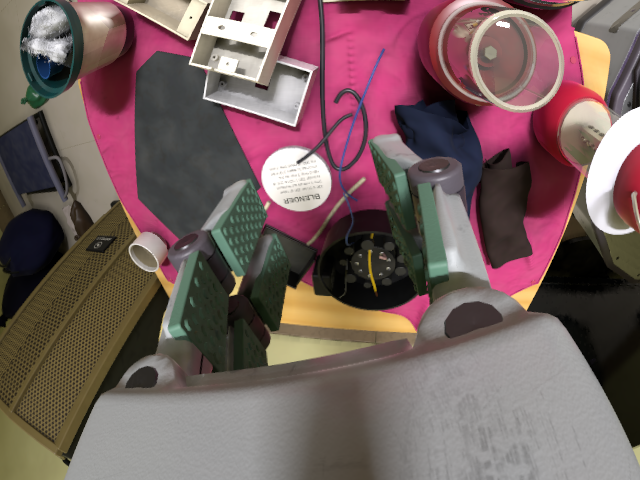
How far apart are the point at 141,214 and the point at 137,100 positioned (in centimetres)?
20.4

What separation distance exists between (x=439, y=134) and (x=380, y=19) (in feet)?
0.425

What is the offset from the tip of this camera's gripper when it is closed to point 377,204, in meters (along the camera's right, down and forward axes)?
(0.069, -0.038, 0.256)

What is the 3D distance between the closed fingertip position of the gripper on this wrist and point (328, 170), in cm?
24.2

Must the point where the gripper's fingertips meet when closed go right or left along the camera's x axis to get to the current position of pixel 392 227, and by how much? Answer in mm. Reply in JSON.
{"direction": "right", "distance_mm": 30}

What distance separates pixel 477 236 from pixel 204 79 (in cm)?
39.8

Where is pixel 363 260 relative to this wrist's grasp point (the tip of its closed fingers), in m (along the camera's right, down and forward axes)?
(0.055, 0.033, 0.278)

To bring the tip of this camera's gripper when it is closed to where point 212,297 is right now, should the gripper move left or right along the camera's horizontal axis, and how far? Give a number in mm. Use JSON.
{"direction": "left", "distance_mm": 33}

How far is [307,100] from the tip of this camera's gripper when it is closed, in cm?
23.5

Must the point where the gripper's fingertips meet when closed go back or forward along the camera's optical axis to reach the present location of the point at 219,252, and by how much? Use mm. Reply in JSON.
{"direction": "back", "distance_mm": 22}

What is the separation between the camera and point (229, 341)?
0.096 metres

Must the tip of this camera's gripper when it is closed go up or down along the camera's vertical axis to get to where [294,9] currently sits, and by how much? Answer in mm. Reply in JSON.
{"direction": "up", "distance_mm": 207}

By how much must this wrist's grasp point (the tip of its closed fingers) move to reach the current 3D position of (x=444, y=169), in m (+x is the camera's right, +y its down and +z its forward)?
(0.031, -0.013, -0.051)

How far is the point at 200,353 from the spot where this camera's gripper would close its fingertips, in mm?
78

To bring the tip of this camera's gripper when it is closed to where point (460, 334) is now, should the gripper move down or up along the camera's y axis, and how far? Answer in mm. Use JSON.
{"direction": "down", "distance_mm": 18}

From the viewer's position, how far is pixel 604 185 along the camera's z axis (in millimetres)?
161

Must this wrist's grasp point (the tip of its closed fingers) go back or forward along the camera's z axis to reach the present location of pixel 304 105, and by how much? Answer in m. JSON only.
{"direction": "forward", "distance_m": 0.178}

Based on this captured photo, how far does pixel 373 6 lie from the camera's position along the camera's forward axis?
241mm

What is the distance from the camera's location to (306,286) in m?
0.505

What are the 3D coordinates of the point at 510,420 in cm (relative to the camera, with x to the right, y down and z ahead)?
(1.9, 1.8, 2.3)
